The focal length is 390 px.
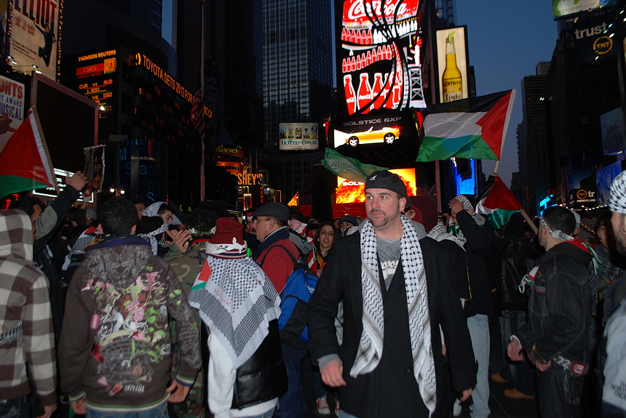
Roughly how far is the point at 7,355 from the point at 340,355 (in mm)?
2399

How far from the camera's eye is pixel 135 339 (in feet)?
9.14

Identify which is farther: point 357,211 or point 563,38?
point 563,38

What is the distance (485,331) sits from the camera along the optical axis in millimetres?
4735

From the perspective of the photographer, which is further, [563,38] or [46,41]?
[563,38]

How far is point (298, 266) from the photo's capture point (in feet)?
12.8

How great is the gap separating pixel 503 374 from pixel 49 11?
28.8 meters

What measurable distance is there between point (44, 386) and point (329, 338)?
2111 millimetres

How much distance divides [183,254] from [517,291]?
4406mm

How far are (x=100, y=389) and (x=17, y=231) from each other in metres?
1.35

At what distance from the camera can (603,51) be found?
1951 inches

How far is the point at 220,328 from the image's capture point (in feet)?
9.54

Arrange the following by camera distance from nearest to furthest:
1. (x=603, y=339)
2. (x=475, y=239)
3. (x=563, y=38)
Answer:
(x=603, y=339), (x=475, y=239), (x=563, y=38)

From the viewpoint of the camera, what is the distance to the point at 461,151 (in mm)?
6890

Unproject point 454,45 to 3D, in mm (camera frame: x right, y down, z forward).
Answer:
(11572, -13393, 32098)

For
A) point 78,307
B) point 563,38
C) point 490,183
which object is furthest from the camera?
point 563,38

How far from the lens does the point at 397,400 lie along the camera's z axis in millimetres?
2611

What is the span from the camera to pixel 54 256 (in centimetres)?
544

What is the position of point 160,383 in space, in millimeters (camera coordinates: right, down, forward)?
(-1104, 1264, 2841)

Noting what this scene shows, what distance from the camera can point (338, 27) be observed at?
35.6 m

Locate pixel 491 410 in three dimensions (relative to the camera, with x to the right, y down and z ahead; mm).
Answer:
(2270, 2561, 5004)

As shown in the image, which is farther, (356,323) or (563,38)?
(563,38)

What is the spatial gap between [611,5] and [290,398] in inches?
2920
